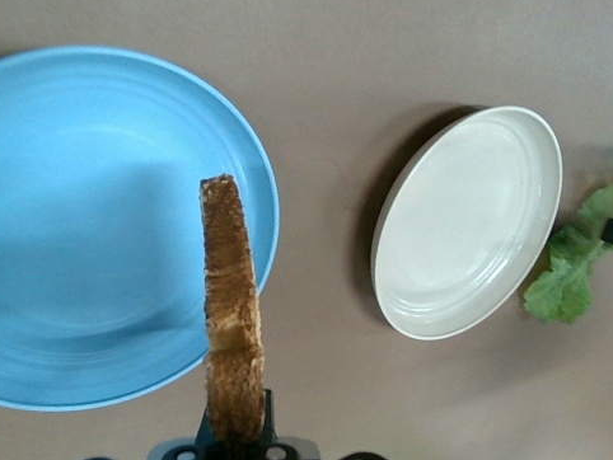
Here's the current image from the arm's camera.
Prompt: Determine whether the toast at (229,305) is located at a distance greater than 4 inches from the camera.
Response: yes

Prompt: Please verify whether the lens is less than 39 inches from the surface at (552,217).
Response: yes

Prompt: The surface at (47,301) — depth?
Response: roughly 10.2 inches

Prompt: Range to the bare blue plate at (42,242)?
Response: roughly 9.6 inches

